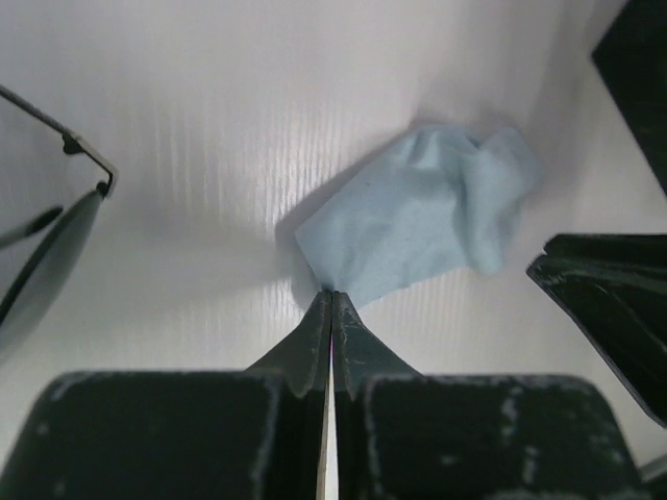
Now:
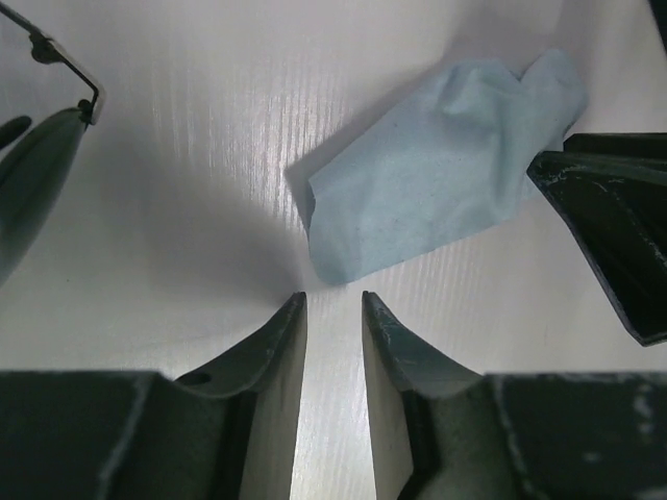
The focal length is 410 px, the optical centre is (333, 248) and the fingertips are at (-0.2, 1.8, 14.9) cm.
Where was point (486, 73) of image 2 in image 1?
[446, 135]
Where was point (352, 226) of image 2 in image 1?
[335, 266]
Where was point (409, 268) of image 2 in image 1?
[387, 304]
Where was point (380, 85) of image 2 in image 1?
[352, 150]
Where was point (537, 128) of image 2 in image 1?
[496, 189]
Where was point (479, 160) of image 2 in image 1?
[445, 209]
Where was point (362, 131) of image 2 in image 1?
[337, 189]
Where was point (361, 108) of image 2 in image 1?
[336, 170]
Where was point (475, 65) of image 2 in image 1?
[437, 128]
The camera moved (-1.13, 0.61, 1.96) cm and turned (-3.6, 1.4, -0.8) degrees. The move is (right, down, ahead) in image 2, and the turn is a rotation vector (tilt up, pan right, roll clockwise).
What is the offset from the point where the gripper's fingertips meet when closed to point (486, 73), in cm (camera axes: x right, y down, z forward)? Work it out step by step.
Match in image 1: (446, 135)
Lens distortion: small
Corrected for the turn = (446, 135) rotated by (3.6, -1.4, 0.8) degrees = (439, 109)
Disparity in x = 439 - 486 = -47 px
Pixels from centre = 439 - 333 = 106 px
Depth = (focal length × move right - pixels from centre × move ahead) / disparity = (410 × (-1.13) - 106 × 1.96) / (-47) = (-463.3 - 207.76) / (-47) = -671.06 / (-47) = 14.3 cm
Right of the camera = (x - centre x) × depth / focal length = (486 - 333) × 14.3 / 410 = 5.3 cm
Down from the camera = (y - centre y) × depth / focal length = (73 - 248) × 14.3 / 410 = -6.1 cm
From the fingertips = (right, down, depth) - fingertips = (5.3, -6.1, 14.3) - (-0.2, 1.8, 14.9) = (5.5, -7.9, -0.6) cm
If I closed now, would that point be between the fingertips? no
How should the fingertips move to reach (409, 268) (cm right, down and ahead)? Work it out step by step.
Match in image 1: (387, 304)
Lens distortion: small
Corrected for the turn = (387, 304) rotated by (3.6, -1.4, 0.8) degrees = (376, 278)
Disparity in x = 376 - 409 = -33 px
Pixels from centre = 376 - 333 = 43 px
Depth = (focal length × move right - pixels from centre × move ahead) / disparity = (410 × (-1.13) - 43 × 1.96) / (-33) = (-463.3 - 84.28) / (-33) = -547.58 / (-33) = 16.6 cm
Right of the camera = (x - centre x) × depth / focal length = (409 - 333) × 16.6 / 410 = 3.1 cm
Down from the camera = (y - centre y) × depth / focal length = (268 - 248) × 16.6 / 410 = 0.8 cm
From the fingertips = (right, down, depth) - fingertips = (3.1, 0.8, 16.6) - (-0.2, 1.8, 14.9) = (3.3, -1.0, 1.7) cm
If I closed now, would that point be between the fingertips? no
